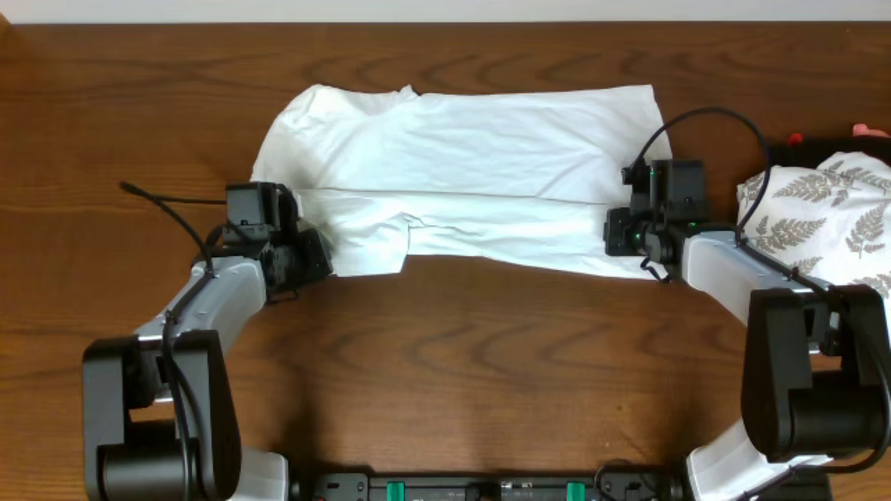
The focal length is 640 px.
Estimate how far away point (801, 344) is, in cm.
47.1
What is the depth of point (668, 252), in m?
0.696
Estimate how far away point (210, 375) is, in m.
0.452
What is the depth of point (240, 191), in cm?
71.3
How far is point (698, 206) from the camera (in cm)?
73.7
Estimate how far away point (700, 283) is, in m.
0.648
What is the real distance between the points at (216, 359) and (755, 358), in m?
0.410
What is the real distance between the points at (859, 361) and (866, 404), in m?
0.031
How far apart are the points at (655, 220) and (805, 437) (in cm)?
38.9
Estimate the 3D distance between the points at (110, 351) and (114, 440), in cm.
6.2
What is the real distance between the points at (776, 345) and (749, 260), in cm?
12.6
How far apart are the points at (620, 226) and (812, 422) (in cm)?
42.8
